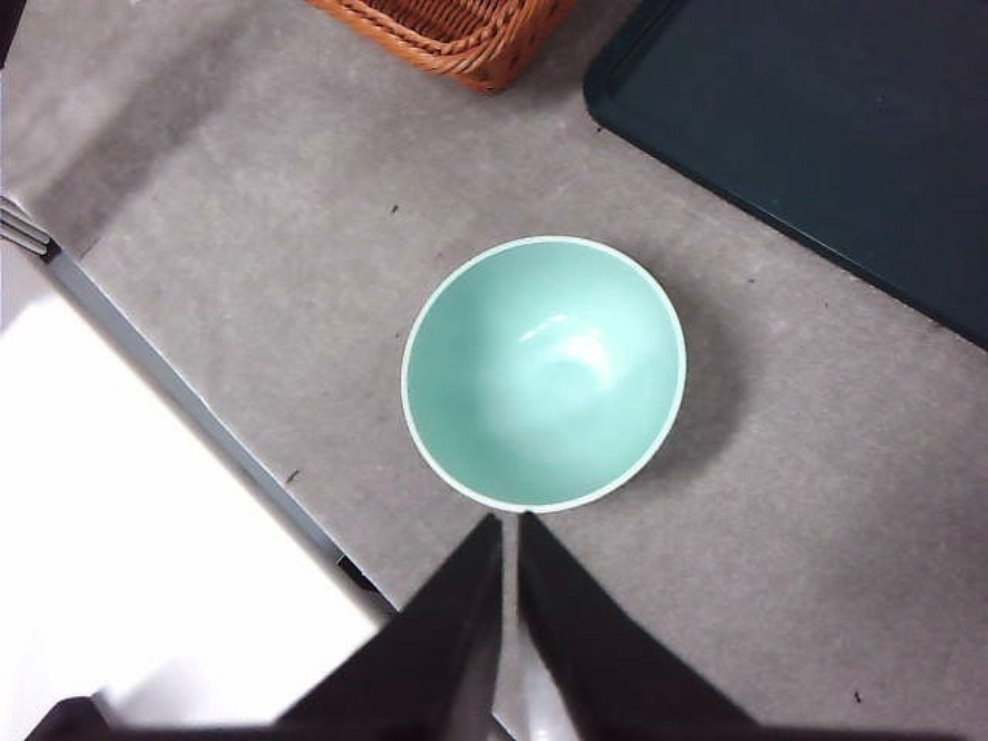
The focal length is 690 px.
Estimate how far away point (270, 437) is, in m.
0.373
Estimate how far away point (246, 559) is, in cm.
35.6
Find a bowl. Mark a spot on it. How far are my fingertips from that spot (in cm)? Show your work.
Where the fingertips would meet: at (511, 535), depth ≈ 12.3 cm
Bowl: at (544, 372), depth ≈ 34.4 cm
Ahead = object depth - fingertip depth = 34.4 - 12.3 = 22.1 cm
Right of the fingertips ≈ 1.8 cm
Down from the fingertips ≈ -2.7 cm
Straight-line distance = sqrt(ahead^2 + right^2 + down^2) = sqrt(22.1^2 + 1.8^2 + (-2.7)^2) = 22.3 cm
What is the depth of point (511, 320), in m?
0.342
